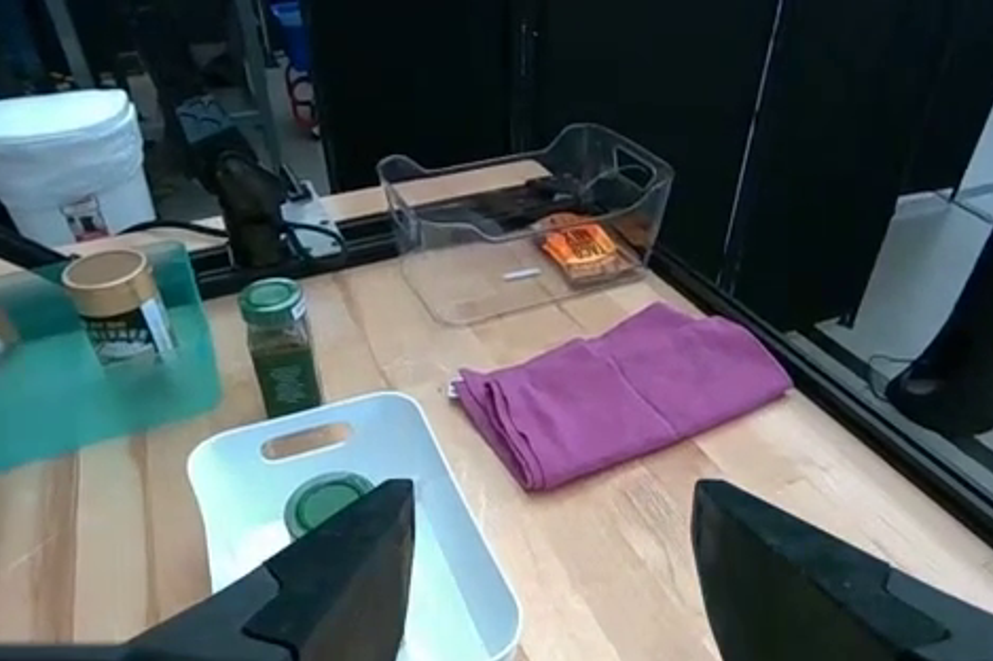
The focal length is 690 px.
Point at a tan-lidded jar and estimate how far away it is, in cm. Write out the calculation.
Position in the image: (109, 278)
Edges: (99, 254), (135, 357)
Apparent span = sqrt((135 - 99)**2 + (357 - 254)**2) = 109 px
Real span ~ 7.9 cm
Depth = focal length * real span / apparent span = 690 * 7.9 / 109 = 50.0 cm
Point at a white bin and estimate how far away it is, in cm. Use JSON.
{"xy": [56, 159], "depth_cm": 173.5}
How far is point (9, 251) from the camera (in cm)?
57.9
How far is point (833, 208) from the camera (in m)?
1.780
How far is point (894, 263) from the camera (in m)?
2.388
